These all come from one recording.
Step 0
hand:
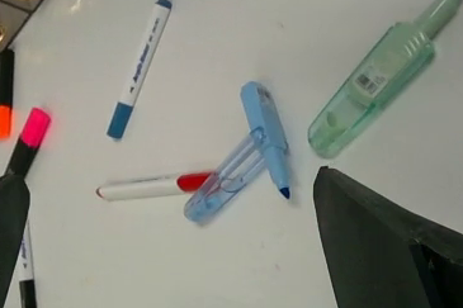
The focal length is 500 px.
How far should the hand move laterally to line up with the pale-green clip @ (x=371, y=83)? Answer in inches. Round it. 4 to the right
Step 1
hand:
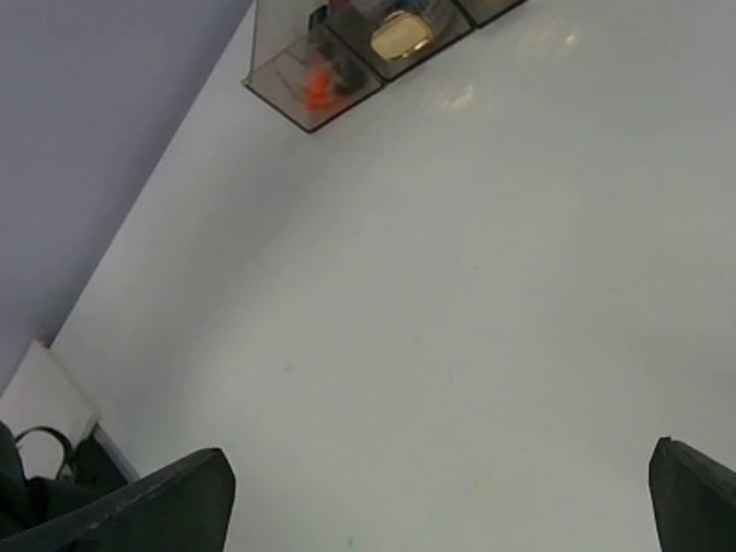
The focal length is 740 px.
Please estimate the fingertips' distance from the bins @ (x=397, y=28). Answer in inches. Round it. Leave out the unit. 16
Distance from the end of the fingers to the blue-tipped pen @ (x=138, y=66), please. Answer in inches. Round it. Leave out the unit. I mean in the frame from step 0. 11
